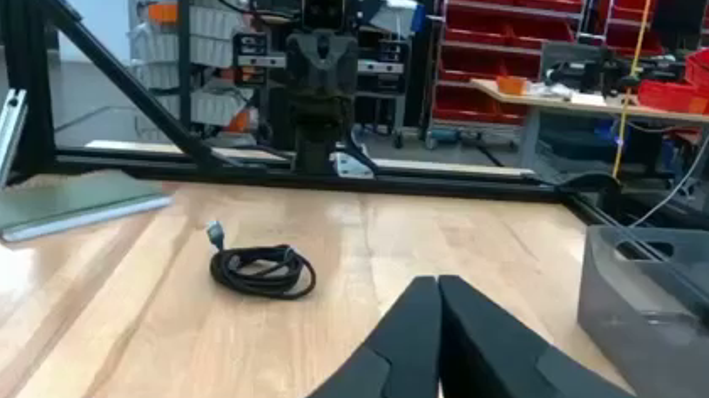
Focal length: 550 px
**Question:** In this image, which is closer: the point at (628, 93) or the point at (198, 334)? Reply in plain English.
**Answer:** The nearer one is the point at (198, 334).

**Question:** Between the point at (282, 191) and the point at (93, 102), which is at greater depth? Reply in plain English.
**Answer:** Looks like the point at (93, 102).

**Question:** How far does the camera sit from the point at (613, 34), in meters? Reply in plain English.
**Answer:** Roughly 4.68m.

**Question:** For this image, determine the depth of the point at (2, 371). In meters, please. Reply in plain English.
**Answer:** Its depth is about 0.36m.

